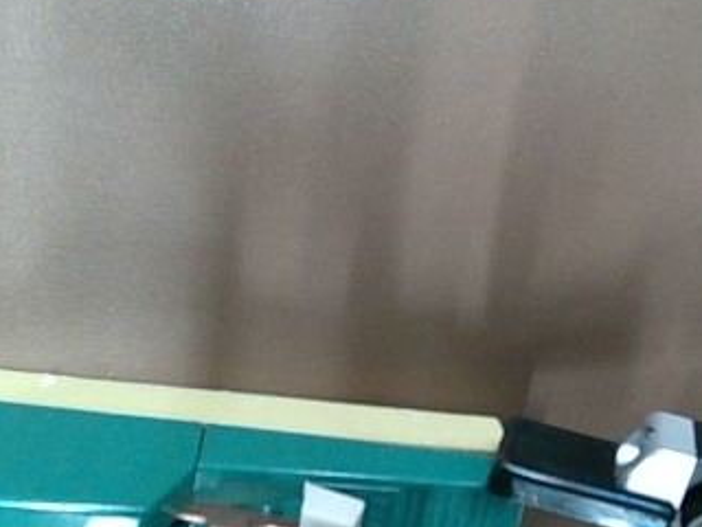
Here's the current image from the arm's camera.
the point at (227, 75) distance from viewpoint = 6.8 in.
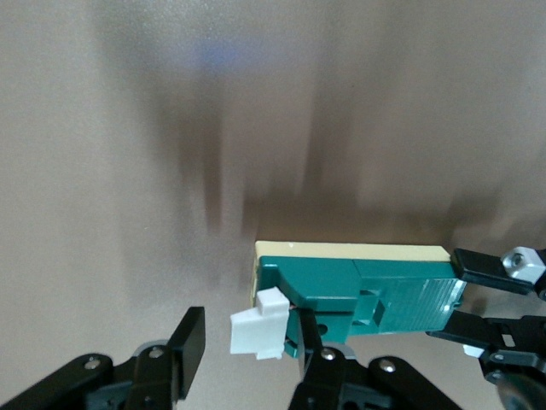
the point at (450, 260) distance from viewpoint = 7.6 in.
